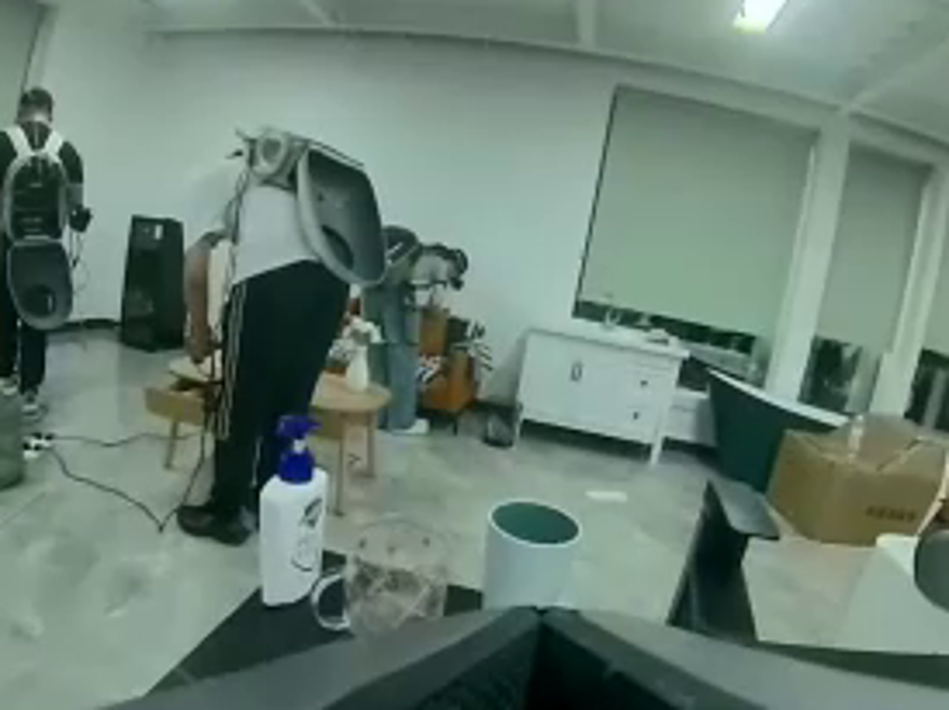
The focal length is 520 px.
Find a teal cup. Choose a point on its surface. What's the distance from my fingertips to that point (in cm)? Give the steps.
Where the fingertips would meet: pixel (565, 599), depth ~ 11.0 cm
Teal cup: pixel (528, 555), depth ~ 39.1 cm
Ahead = object depth - fingertip depth = 39.1 - 11.0 = 28.1 cm
Right of the fingertips ~ -0.9 cm
Down from the fingertips ~ 9.9 cm
Distance = sqrt(ahead**2 + right**2 + down**2) = sqrt(28.1**2 + (-0.9)**2 + 9.9**2) = 29.8 cm
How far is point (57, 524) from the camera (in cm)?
140.5
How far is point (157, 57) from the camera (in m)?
3.66
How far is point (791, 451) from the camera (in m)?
2.81
